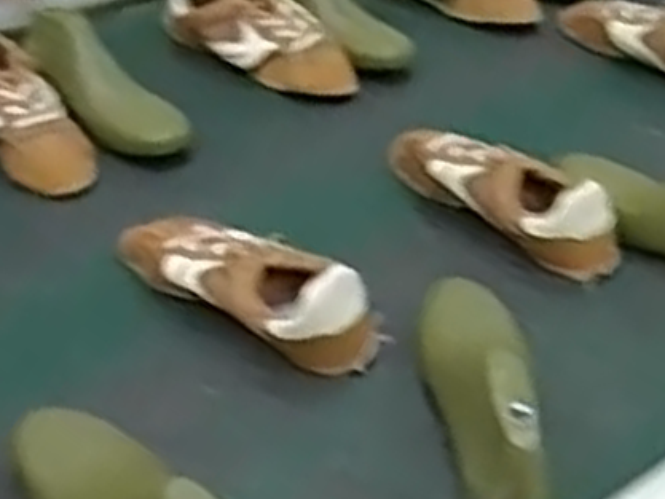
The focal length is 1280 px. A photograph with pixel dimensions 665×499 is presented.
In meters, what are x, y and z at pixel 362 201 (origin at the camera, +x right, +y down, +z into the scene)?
(0.028, -0.044, 1.164)

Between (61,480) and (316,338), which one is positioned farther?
(316,338)

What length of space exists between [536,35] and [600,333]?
0.531m

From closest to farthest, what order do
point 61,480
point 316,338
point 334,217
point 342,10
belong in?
point 61,480 → point 316,338 → point 334,217 → point 342,10

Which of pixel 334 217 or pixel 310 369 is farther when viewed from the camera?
pixel 334 217

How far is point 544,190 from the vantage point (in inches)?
42.03

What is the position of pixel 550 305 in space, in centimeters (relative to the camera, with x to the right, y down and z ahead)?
(17.7, 4.5, 103.6)

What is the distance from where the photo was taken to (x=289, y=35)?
1.316 meters

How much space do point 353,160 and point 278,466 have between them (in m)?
0.380

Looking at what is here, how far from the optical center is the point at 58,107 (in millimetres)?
1182

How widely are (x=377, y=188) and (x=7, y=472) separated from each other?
1.558 feet

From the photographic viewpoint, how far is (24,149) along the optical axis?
115.7cm

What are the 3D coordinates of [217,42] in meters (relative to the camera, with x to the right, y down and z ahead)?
(-0.119, -0.216, 1.331)

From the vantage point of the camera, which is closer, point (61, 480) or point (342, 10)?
point (61, 480)

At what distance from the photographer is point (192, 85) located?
132.8cm

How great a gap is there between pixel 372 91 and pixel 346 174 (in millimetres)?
147

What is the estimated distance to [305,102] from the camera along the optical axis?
1314 mm

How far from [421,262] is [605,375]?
199 mm

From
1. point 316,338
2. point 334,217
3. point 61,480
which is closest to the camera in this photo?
point 61,480

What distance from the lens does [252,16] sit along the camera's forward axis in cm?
131.6

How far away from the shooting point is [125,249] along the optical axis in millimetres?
1055

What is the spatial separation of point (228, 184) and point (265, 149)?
6.6cm

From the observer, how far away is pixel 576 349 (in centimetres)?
98.7
